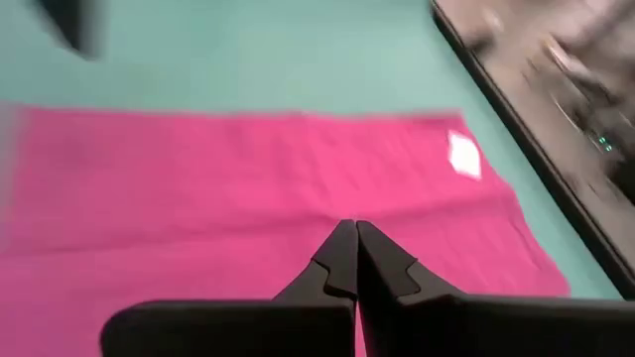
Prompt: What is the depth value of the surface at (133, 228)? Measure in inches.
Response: 9.5 inches or so.

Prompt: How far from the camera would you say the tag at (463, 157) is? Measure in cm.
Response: It's about 40.4 centimetres away.

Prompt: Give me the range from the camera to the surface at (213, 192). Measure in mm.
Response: About 278 millimetres.

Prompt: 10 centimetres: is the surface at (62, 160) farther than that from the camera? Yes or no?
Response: Yes

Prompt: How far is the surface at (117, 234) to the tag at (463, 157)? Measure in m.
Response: 0.376 metres or so.

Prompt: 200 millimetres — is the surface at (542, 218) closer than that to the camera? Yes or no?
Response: No

